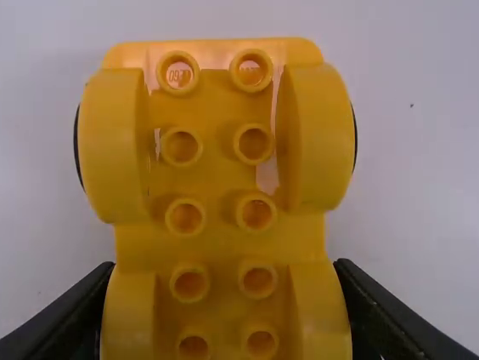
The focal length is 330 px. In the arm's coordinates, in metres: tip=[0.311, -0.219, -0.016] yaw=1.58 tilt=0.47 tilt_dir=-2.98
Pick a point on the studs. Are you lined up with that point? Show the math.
Studs: at (186, 218)
Going straight down, the gripper lands at: (228, 279)
Gap right in the image ≈ -0.008 m
Gap up in the image ≈ 0.020 m
Image right, in the arm's axes = (cos(yaw), sin(yaw)) = (cos(1.58), sin(1.58)) = (-0.009, 1.000)
Image up, in the arm's axes = (-sin(yaw), cos(yaw)) = (-1.000, -0.009)
Move = gap right × image right + gap up × image up = -0.008 × (-0.009, 1.000) + 0.020 × (-1.000, -0.009) = (-0.020, -0.008) m
Target = tip + move = (0.311, -0.219) + (-0.020, -0.008) = (0.291, -0.227) m
Length of the move = √((-0.020)² + (-0.008)²) = 0.022 m
Lined up (within 0.02 m)? 0.022 ≥ 0.02, so no
